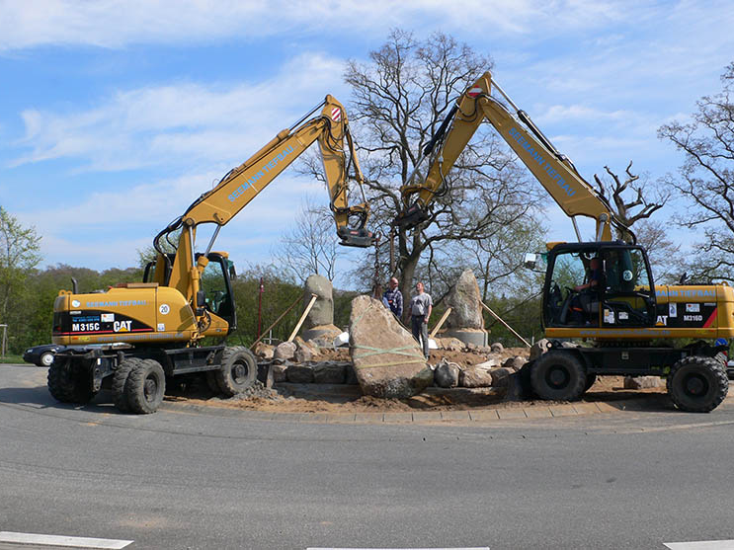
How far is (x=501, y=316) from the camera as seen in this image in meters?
41.2

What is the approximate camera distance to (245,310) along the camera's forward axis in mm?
39724

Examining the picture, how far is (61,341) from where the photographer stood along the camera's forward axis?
38.8 feet

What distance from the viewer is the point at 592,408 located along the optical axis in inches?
449

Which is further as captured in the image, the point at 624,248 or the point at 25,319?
the point at 25,319

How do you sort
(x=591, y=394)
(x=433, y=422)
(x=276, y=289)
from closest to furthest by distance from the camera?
(x=433, y=422) → (x=591, y=394) → (x=276, y=289)

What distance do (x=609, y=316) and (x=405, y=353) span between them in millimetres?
3713

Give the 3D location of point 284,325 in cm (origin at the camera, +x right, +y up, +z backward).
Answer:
(-447, -271, -3850)

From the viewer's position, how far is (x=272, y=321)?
126ft

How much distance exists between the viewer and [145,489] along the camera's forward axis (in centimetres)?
658

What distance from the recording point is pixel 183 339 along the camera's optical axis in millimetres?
12995

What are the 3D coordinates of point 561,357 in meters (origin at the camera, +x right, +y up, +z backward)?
(3.35, -1.43, -12.29)

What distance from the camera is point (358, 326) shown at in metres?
13.6

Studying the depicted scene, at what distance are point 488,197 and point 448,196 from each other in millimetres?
1941

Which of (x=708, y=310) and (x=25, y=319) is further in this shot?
(x=25, y=319)

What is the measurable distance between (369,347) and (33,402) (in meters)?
6.15

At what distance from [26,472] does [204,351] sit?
627cm

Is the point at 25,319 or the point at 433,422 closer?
the point at 433,422

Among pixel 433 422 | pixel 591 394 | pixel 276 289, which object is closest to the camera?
pixel 433 422

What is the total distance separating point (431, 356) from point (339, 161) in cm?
493

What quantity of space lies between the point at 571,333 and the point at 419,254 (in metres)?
21.1

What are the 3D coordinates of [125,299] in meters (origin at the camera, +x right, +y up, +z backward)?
(-4.15, -0.42, -12.31)

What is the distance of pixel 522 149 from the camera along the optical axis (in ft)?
47.3
